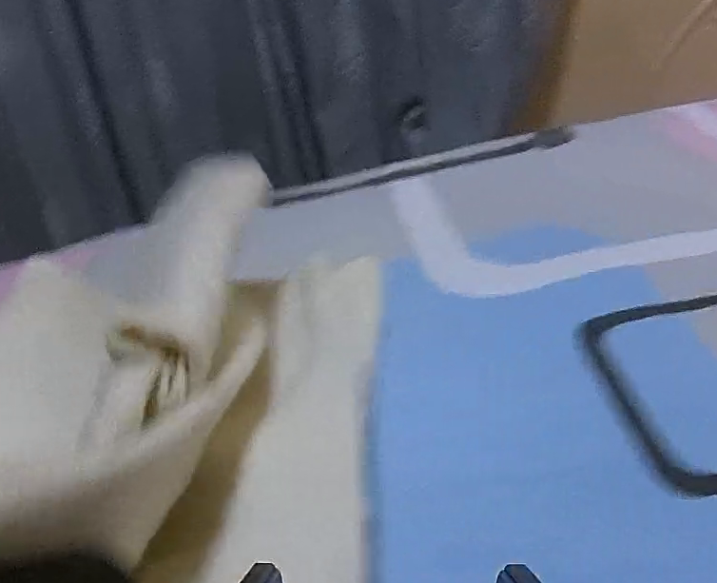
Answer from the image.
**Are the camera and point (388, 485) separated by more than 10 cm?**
Yes.

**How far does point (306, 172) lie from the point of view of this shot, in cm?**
Close to 134.3 cm.

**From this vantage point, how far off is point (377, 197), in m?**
Estimated at 0.462 m.

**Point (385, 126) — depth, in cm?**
Point (385, 126) sits about 125.7 cm away.

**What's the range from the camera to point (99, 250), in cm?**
50.1 cm or so.

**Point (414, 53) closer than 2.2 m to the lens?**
Yes.

